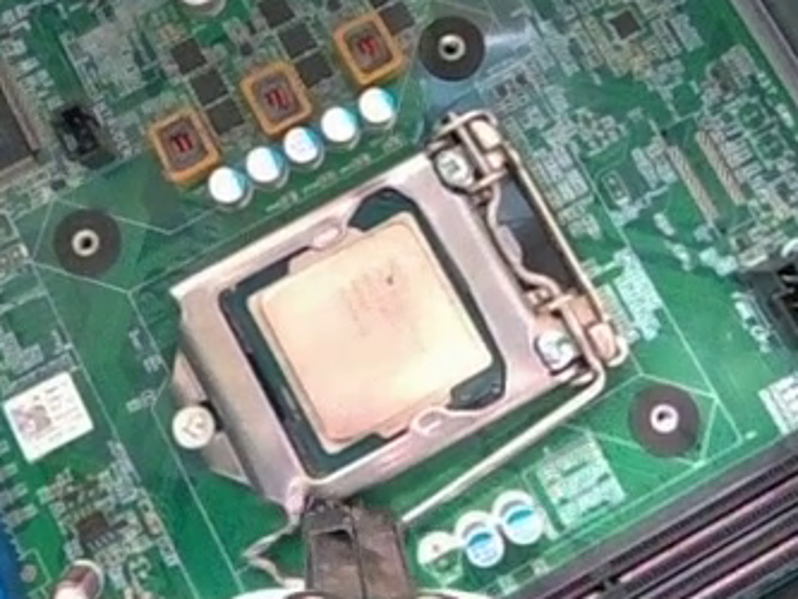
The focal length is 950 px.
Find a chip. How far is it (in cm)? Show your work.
Pixel: (365, 331)
Edges: (286, 378), (454, 286)
Apparent size = √((454 - 286)² + (378 - 286)²) = 192 px
Actual size ≈ 3.3 cm
Distance = focal length × actual size / apparent size = 950 × 3.3 / 192 = 16.3 cm
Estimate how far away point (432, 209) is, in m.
0.17
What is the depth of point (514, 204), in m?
0.17
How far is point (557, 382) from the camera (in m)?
0.16
